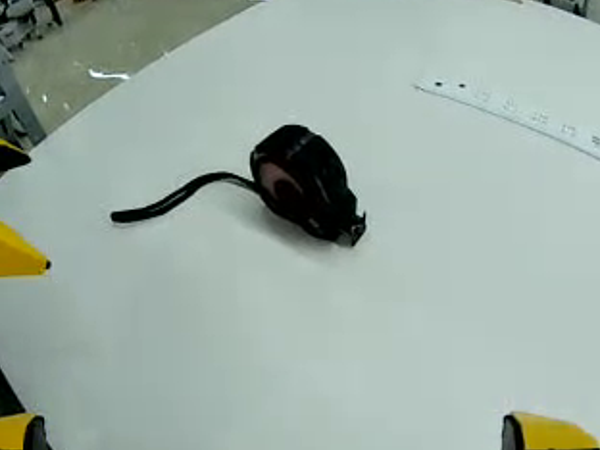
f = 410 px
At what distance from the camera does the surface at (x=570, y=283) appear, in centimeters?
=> ~30.1cm
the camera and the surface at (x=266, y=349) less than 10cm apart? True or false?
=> false
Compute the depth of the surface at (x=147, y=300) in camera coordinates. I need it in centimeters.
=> ~33.6cm
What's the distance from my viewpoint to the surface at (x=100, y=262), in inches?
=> ~14.6in
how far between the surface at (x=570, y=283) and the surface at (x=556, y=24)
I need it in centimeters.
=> ~70.0cm
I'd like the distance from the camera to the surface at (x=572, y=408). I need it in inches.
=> ~9.2in
